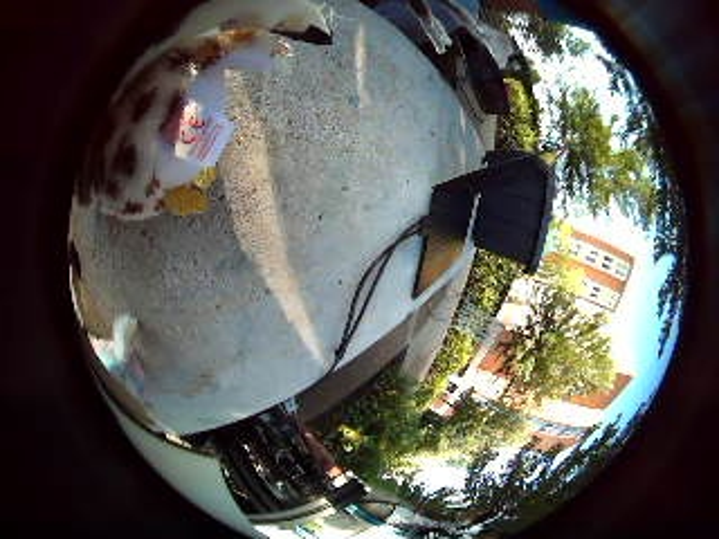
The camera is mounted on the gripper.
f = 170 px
* **lens-to-spot at pixel [266, 167] distance (m):** 0.104
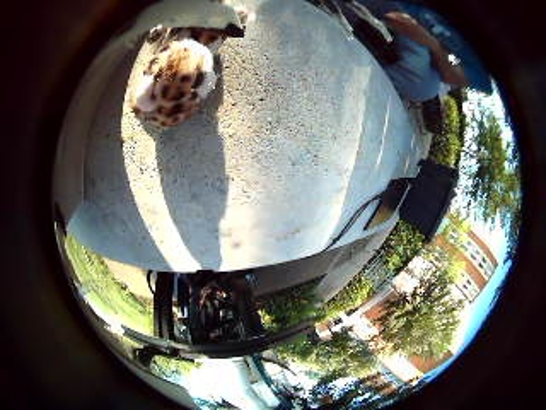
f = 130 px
* **lens-to-spot at pixel [231, 91] distance (m):** 0.120
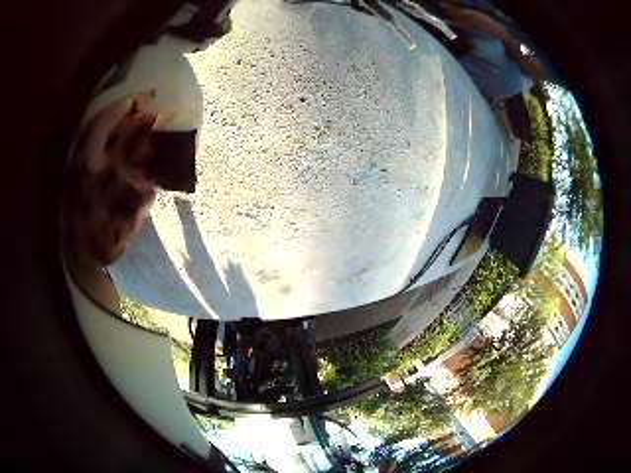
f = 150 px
* **lens-to-spot at pixel [371, 233] distance (m):** 0.212
